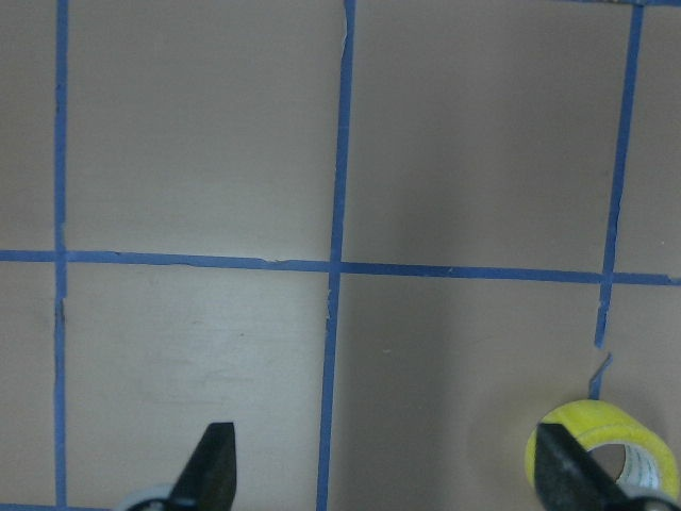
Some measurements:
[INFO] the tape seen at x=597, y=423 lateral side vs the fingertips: right
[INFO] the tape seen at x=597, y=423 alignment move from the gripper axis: right 19.6 cm, down 10.7 cm
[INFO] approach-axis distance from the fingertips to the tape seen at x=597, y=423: 23.8 cm
